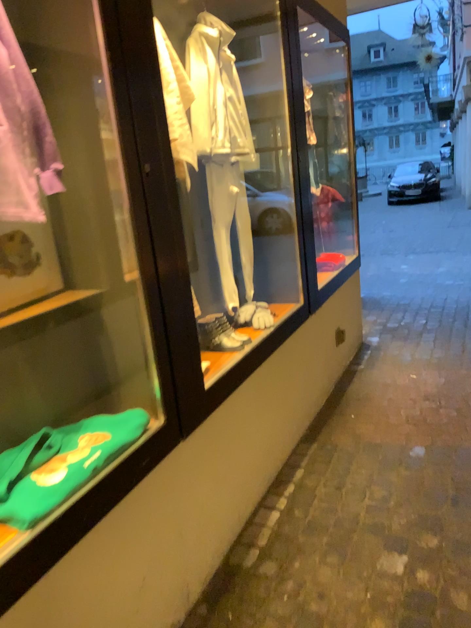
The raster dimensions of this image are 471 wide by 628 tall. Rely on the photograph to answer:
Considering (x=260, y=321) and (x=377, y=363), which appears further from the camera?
(x=377, y=363)

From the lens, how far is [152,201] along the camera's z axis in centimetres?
148

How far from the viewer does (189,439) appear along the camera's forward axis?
66.0 inches

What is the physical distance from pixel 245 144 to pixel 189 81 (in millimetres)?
456

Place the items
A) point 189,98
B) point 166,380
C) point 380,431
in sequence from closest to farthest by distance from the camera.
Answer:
point 166,380, point 189,98, point 380,431

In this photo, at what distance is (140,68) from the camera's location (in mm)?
1367

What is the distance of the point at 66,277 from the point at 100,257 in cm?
12

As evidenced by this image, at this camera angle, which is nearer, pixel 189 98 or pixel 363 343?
pixel 189 98

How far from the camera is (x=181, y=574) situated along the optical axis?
5.32 feet

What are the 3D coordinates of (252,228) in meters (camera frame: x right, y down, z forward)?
(0.09, -0.40, 2.63)

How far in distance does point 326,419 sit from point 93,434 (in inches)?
69.4

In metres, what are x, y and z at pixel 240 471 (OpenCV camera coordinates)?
(0.02, 0.64, 2.04)

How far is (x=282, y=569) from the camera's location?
1.78 meters

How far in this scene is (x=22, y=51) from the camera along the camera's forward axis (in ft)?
4.47

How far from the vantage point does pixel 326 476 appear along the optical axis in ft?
7.56

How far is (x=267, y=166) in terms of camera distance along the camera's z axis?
260 cm

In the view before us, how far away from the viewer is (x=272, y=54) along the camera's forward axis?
246 cm

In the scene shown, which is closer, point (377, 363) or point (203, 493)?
point (203, 493)

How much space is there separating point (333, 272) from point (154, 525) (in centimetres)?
206

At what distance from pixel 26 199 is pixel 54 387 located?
20.9 inches

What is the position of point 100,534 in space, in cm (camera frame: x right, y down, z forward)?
(-32, 55, 127)

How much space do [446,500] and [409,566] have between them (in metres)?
0.41

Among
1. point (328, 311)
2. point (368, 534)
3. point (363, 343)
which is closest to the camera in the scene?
point (368, 534)
